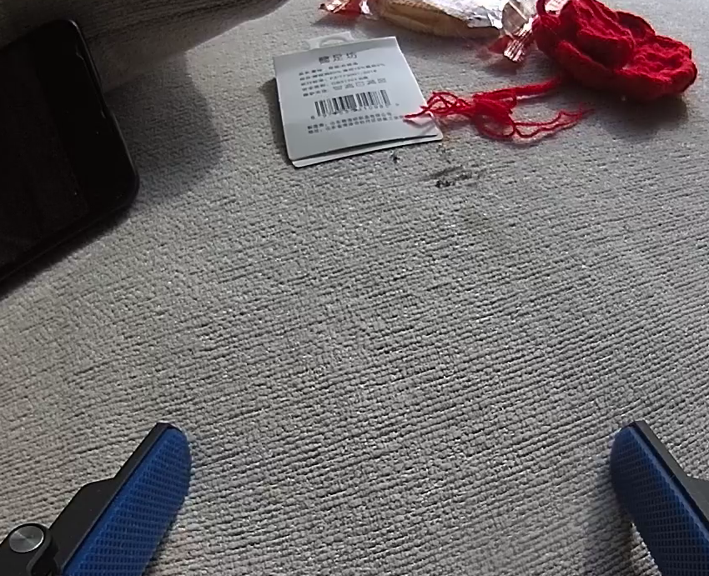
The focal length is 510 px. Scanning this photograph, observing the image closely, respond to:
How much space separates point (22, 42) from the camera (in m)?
0.144

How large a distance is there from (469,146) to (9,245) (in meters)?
0.174

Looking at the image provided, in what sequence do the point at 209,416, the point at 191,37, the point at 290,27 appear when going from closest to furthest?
1. the point at 209,416
2. the point at 191,37
3. the point at 290,27

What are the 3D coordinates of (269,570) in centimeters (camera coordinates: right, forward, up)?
(-2.0, 10.0, -6.2)

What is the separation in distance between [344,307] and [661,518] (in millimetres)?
95

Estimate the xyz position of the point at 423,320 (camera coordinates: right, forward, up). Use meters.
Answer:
(0.018, 0.135, -0.009)

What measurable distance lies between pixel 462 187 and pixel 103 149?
12.9 cm

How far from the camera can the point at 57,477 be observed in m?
0.116

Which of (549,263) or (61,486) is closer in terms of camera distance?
(61,486)

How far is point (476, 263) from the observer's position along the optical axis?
0.474ft

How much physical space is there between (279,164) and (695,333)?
14.7 centimetres

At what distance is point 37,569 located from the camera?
0.062m

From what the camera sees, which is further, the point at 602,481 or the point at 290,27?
the point at 290,27

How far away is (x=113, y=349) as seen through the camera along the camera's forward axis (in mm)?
138

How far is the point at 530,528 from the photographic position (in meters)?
0.100

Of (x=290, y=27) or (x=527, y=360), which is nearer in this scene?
(x=527, y=360)

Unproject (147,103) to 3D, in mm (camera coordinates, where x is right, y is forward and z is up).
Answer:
(-98, 216, 86)

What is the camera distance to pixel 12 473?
0.117m

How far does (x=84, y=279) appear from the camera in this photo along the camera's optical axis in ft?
0.509

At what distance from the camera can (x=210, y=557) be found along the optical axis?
0.102m

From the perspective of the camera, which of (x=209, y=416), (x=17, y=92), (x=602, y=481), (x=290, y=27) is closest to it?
(x=602, y=481)

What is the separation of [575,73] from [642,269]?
0.356ft

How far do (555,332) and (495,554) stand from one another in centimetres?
6.1
